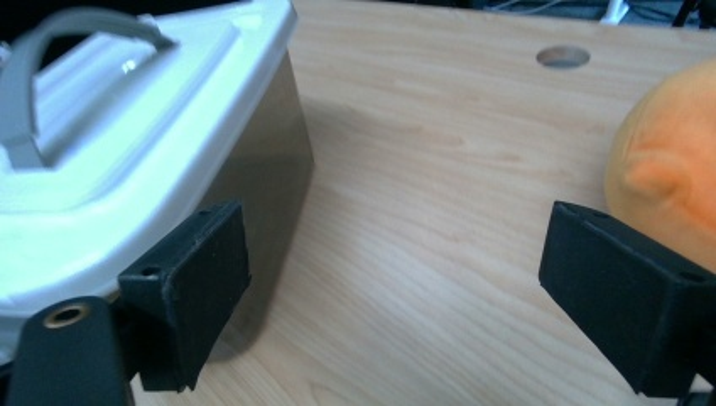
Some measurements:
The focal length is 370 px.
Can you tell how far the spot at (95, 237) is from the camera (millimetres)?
130 millimetres or so.
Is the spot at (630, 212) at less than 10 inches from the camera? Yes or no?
yes
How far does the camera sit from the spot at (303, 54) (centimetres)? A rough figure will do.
Approximately 50 centimetres.
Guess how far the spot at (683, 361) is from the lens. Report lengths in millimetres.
It's about 65 millimetres away.
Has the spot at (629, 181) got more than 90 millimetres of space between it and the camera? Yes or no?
yes
